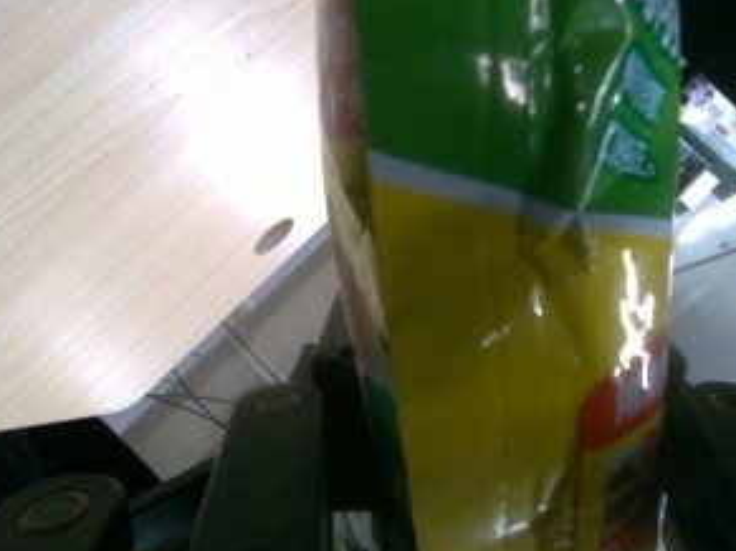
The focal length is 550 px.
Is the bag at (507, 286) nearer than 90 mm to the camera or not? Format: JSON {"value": true}
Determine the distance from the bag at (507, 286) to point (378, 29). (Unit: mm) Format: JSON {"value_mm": 29}
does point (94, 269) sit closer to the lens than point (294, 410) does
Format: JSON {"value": false}
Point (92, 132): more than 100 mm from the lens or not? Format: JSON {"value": true}
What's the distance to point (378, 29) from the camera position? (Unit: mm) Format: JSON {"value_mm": 53}
